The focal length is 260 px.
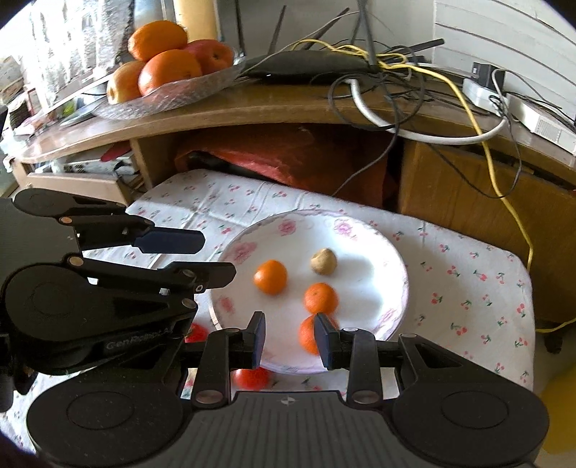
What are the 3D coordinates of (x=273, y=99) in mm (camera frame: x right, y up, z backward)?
(-18, 180, -275)

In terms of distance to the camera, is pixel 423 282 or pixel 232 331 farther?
pixel 423 282

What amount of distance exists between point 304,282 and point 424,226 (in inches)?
6.48

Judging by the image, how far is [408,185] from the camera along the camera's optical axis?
29.3 centimetres

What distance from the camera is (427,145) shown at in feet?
0.801

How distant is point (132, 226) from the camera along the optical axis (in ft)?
0.502

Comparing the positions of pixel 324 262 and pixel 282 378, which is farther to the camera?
pixel 324 262

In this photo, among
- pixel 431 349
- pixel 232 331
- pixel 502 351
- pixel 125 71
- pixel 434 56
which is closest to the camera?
pixel 431 349

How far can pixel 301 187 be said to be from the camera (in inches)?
14.61

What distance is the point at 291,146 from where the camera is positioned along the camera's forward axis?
1.243 ft

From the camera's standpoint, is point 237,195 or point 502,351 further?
point 237,195

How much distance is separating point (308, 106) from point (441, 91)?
259 mm

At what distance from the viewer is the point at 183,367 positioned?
7.9 centimetres

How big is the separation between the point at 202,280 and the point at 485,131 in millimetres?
302

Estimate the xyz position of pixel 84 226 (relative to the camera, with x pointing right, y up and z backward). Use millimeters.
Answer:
(-117, 16, -120)

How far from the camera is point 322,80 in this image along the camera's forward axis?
1.033ft

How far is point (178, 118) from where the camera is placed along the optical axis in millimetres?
282

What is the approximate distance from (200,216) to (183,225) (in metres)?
0.027

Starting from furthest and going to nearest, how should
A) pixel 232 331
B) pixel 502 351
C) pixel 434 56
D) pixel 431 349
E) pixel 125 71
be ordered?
pixel 434 56 → pixel 125 71 → pixel 502 351 → pixel 232 331 → pixel 431 349

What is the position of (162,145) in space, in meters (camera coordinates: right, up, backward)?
(-0.220, 0.188, -0.403)

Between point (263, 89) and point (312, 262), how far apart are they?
251 mm

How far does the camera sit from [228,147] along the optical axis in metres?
0.397

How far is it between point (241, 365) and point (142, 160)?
417 millimetres
